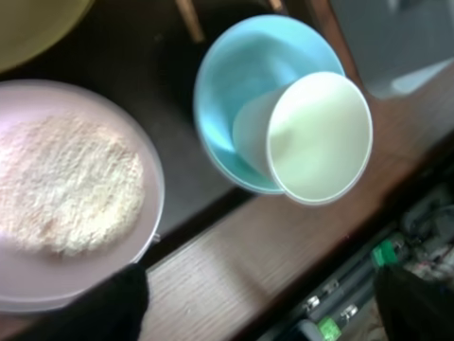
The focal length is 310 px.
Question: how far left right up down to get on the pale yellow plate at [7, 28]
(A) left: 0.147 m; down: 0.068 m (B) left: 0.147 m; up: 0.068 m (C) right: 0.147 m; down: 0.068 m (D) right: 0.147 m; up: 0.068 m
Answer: (B) left: 0.147 m; up: 0.068 m

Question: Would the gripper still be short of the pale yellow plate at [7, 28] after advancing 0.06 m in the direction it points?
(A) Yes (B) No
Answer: (A) Yes

